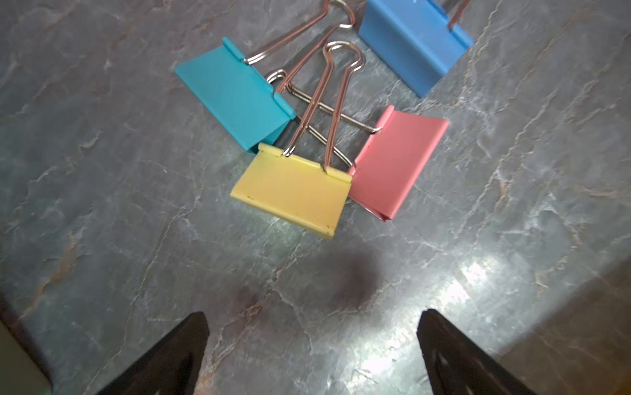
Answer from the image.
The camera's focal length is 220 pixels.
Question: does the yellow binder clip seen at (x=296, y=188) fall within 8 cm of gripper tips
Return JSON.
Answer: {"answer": true}

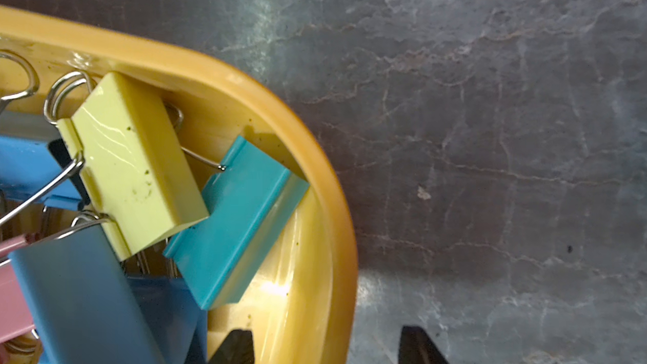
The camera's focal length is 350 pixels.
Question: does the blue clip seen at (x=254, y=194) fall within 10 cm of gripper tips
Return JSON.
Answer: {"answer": true}

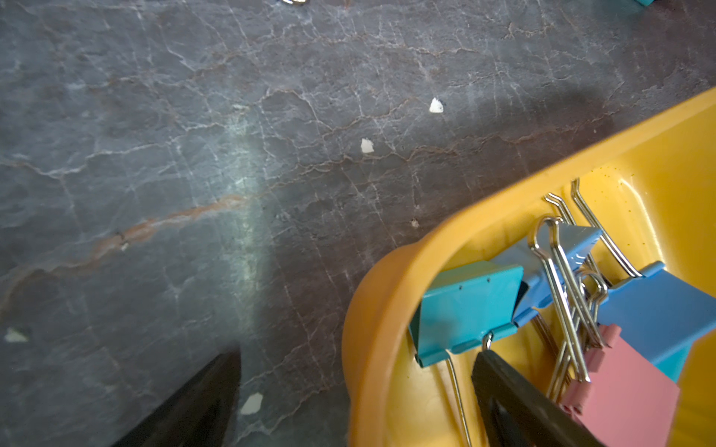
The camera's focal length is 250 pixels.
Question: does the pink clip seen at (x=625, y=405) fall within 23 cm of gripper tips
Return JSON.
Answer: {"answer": true}

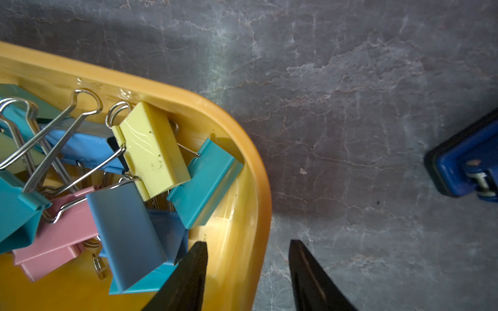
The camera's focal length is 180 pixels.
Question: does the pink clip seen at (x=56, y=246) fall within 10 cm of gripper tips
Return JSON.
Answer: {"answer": false}

